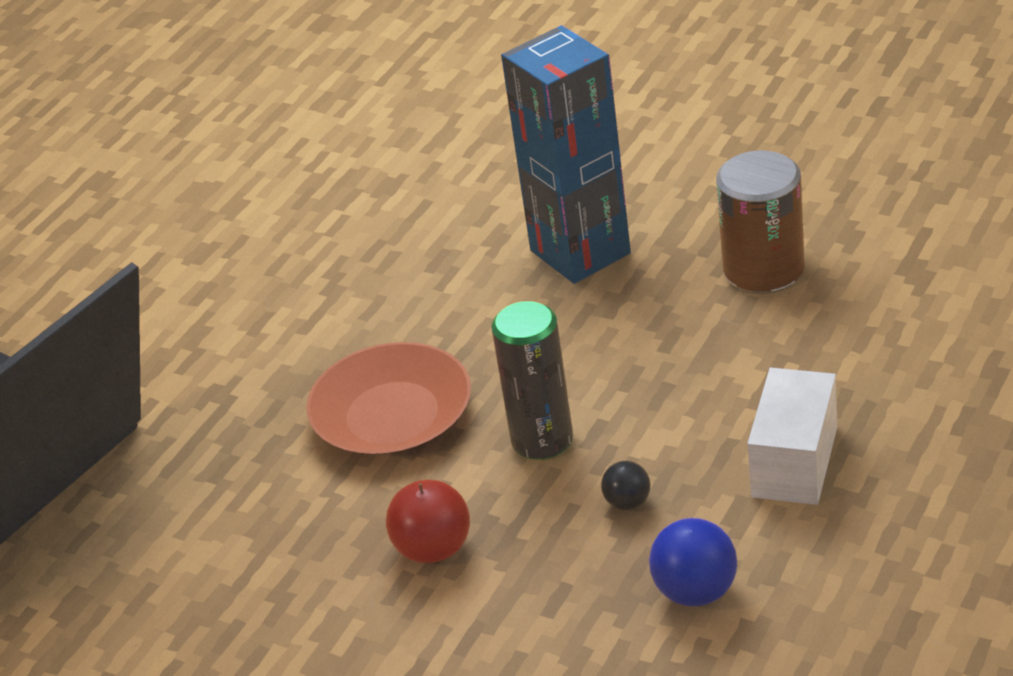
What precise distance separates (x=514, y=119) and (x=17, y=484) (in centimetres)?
53.7

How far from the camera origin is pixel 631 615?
61.38 inches

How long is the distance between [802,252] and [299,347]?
463 millimetres

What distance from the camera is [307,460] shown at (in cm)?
174.0

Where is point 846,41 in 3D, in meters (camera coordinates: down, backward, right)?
(-0.310, -2.133, 0.355)

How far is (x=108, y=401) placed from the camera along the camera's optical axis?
172.6 cm

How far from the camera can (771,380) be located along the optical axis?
1656 mm

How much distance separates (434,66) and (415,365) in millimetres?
510

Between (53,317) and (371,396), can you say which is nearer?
(371,396)

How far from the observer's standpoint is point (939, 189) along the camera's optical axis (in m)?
1.919

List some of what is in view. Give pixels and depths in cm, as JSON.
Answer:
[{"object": "block", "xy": [793, 435], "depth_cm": 160.3}, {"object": "plate", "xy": [388, 397], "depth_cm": 178.3}]

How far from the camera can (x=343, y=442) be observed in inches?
68.03

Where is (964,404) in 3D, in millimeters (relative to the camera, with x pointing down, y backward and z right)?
(55, -1692, 379)

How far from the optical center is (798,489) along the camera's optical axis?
1.619m

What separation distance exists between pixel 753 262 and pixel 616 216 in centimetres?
14.0

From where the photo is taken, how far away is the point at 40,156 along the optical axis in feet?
7.085

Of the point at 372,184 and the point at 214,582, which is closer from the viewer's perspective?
the point at 214,582

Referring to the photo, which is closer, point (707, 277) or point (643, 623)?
point (643, 623)
